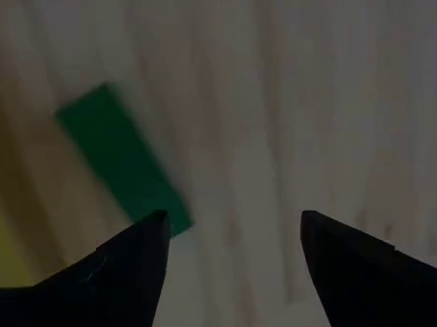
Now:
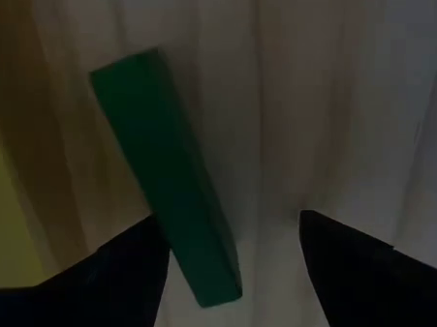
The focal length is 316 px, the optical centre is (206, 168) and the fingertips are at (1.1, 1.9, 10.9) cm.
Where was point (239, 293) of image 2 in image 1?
[189, 226]
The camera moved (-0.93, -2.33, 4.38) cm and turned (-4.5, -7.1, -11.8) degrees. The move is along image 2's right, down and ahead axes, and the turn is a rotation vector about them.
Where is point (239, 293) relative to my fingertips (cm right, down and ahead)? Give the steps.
Same point in image 1: (189, 226)
Lens distortion: small
Without the rotation = (189, 226) rotated by (4.5, 7.1, 11.8) degrees = (219, 200)
Disparity in y = 200 - 293 = -93 px
Pixels from centre = 200 - 168 = 32 px
Depth = (focal length * move down - pixels from centre * move ahead) / disparity = (316 * (-2.33) - 32 * 4.38) / (-93) = (-736.28 - 140.16) / (-93) = -876.44 / (-93) = 9.4 cm
Right of the camera = (x - centre x) * depth / focal length = (239 - 206) * 9.4 / 316 = 1.0 cm
Down from the camera = (y - centre y) * depth / focal length = (293 - 168) * 9.4 / 316 = 3.7 cm
Offset = (right, down, depth) - fingertips = (1.0, 3.7, 9.4) - (1.1, 1.9, 10.9) = (-0.1, 1.8, -1.5) cm
Between the fingers? maybe
